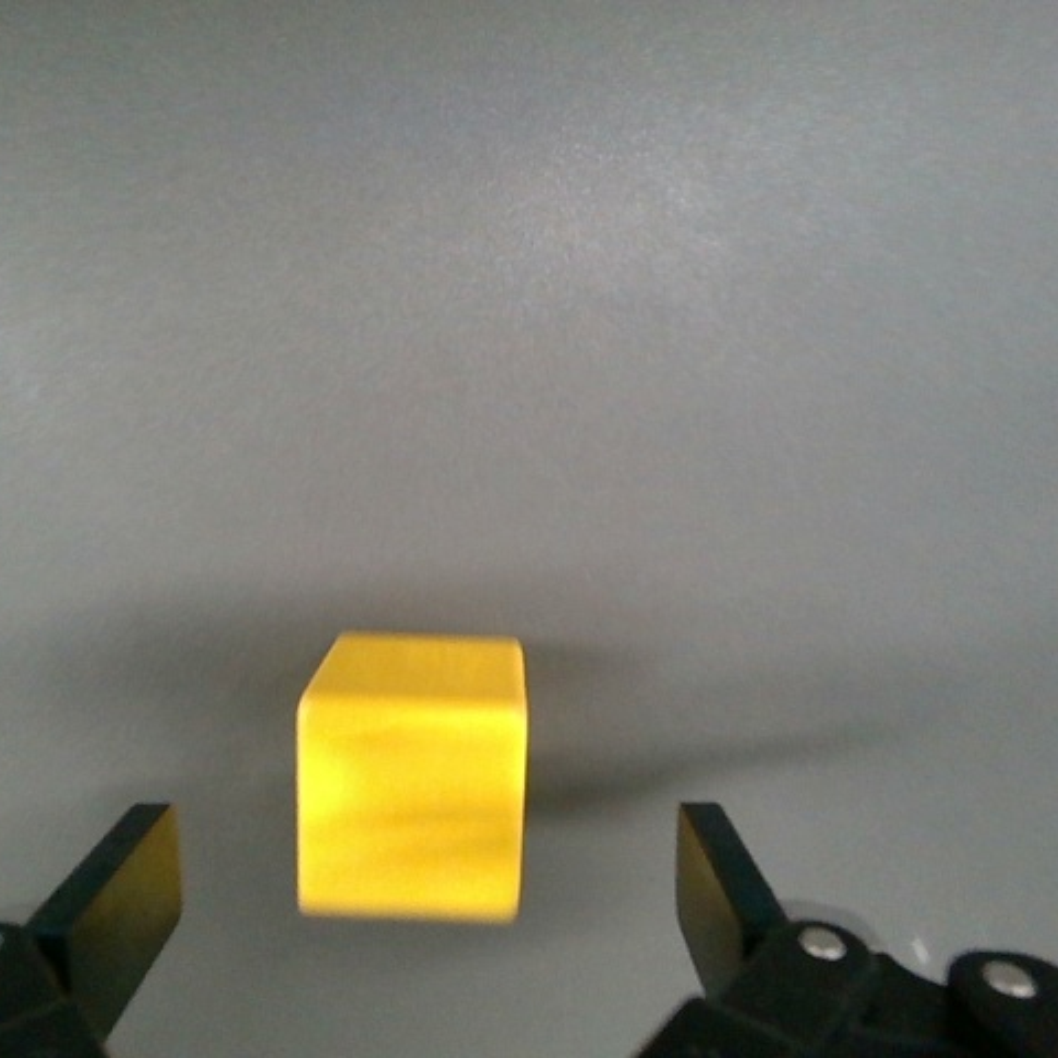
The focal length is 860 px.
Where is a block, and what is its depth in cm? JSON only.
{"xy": [411, 807], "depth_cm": 17.3}
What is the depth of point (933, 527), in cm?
21.8
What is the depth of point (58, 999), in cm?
8.9
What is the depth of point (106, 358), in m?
0.21
